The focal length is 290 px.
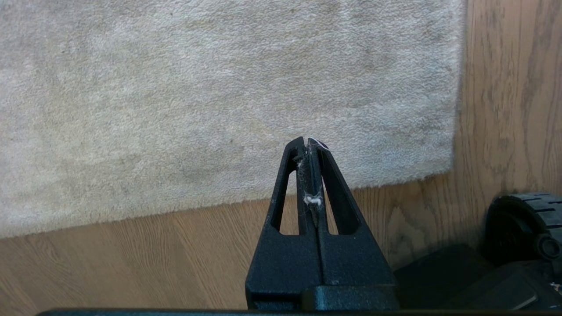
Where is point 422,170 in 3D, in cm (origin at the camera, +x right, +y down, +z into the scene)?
(21.8, 1.2, 44.3)

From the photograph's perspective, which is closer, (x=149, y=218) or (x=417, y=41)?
(x=417, y=41)

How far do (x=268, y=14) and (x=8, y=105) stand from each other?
0.429 metres

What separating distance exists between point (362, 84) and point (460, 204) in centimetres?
27.8

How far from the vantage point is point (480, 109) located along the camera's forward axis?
0.427 meters

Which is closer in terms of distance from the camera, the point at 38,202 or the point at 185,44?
the point at 185,44

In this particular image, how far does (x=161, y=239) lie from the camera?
55.0 centimetres

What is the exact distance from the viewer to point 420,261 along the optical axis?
0.483 m

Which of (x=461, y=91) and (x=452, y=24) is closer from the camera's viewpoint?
(x=452, y=24)

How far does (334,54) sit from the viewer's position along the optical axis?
15.54 inches

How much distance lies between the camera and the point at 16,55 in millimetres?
412

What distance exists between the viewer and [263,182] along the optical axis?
47.8cm

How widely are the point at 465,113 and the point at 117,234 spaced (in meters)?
0.644

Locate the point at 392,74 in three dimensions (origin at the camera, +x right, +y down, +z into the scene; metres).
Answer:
(0.156, -0.124, 0.401)

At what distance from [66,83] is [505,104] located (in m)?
0.658

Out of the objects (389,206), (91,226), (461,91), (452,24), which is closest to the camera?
(452,24)

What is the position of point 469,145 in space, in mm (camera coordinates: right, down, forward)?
(296, -28, 449)

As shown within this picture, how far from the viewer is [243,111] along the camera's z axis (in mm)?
433

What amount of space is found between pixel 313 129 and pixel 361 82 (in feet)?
0.315

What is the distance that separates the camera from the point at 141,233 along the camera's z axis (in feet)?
1.794

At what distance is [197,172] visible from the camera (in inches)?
18.84

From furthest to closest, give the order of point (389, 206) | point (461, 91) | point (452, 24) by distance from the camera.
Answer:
point (389, 206) > point (461, 91) > point (452, 24)

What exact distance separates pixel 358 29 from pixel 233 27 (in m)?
0.169
